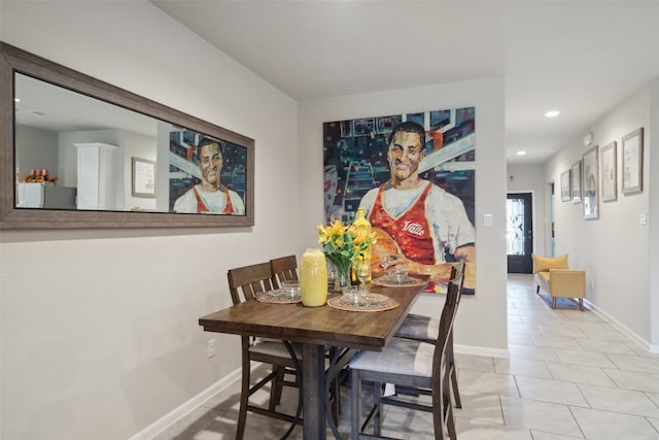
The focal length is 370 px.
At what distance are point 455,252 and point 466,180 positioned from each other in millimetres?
676

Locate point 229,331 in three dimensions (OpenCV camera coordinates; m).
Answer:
(-0.44, 0.48, 1.60)

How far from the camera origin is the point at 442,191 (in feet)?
11.4

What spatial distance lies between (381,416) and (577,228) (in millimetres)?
5079

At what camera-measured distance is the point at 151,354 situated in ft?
7.04

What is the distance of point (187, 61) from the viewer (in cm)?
246

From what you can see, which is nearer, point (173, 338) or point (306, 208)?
point (173, 338)

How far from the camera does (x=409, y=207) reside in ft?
11.7

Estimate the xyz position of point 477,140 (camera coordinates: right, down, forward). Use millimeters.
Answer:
(1357, -728, 3377)

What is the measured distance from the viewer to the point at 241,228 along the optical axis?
9.87 feet

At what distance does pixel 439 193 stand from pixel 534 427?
6.47 feet

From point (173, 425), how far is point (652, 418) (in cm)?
295

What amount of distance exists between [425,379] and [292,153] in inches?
110

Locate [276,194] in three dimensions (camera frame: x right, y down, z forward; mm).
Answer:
(-517, -251, 3582)

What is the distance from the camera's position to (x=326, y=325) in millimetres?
1536

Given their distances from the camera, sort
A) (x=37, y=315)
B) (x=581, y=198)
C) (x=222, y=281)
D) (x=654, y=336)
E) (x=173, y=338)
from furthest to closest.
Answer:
1. (x=581, y=198)
2. (x=654, y=336)
3. (x=222, y=281)
4. (x=173, y=338)
5. (x=37, y=315)

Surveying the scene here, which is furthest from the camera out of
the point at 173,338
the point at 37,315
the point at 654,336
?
the point at 654,336

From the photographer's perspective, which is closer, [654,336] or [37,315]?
[37,315]

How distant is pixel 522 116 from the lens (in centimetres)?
462

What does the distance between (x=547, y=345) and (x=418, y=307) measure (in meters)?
1.34

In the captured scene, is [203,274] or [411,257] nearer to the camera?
[203,274]

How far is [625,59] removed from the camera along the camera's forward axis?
293 centimetres

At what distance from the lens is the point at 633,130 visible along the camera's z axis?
3.72m
